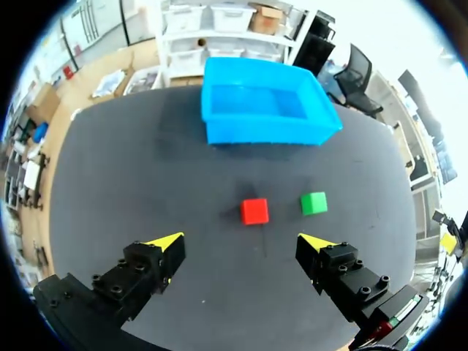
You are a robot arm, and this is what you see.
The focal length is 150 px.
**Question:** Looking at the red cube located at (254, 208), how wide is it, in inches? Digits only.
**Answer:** 1.3

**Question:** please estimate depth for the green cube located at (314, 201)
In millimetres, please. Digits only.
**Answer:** 209

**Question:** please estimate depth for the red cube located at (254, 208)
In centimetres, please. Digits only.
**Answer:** 19.2

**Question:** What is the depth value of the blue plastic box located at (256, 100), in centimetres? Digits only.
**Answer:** 28.7

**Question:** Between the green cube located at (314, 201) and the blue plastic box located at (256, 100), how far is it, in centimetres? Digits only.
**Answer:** 22.4

